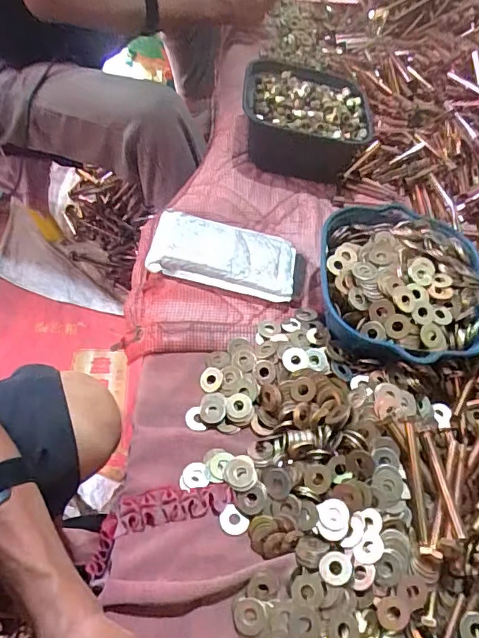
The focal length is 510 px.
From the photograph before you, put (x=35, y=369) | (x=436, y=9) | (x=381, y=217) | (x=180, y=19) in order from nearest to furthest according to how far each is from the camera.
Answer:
(x=35, y=369) → (x=381, y=217) → (x=180, y=19) → (x=436, y=9)

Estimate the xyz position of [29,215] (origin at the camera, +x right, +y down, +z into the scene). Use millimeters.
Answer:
(-467, -231, 1124)

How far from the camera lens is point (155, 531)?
1.401ft

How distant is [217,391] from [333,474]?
13.5 cm

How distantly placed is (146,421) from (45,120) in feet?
1.872

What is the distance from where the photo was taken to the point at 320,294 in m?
0.595

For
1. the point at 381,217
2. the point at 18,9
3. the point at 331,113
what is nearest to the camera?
the point at 381,217

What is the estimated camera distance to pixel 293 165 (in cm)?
69.0

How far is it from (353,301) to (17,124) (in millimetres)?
659

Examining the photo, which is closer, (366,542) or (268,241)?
(366,542)

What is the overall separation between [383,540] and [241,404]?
0.558 feet

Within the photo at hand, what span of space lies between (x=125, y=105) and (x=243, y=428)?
56.8cm

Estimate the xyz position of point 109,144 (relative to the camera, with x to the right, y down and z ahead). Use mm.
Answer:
(-205, -276, 800)

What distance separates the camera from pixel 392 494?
429 mm

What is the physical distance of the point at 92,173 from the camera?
121.3 centimetres

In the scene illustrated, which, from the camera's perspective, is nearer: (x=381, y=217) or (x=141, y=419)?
(x=141, y=419)

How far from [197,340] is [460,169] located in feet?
1.535

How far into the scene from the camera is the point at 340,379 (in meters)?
0.494

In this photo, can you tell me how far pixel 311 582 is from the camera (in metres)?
0.400

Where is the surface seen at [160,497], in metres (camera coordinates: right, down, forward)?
(-0.068, 0.153, 0.435)

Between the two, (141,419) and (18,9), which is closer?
(141,419)

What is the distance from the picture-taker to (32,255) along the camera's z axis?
3.660 ft

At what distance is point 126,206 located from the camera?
115.0 centimetres
